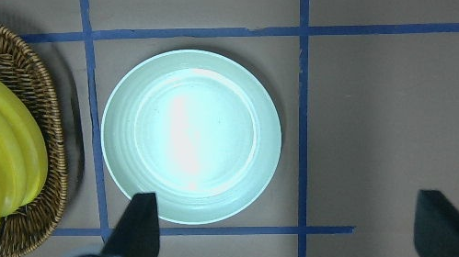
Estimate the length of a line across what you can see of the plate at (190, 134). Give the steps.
Actual size ≈ 19.7 cm
Edge pixels: (114, 88), (268, 183)
Size in pixels = √((268 − 114)² + (183 − 88)²) = 181 px
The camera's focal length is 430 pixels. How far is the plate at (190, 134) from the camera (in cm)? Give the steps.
Depth = focal length × actual size ÷ size in pixels = 430 × 19.7 ÷ 181 = 46.8 cm
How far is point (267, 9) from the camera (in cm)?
46.5
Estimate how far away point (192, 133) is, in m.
0.487
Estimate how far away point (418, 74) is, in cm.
47.7
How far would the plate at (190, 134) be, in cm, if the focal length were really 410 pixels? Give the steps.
Depth = focal length × actual size ÷ size in pixels = 410 × 19.7 ÷ 181 = 44.6 cm
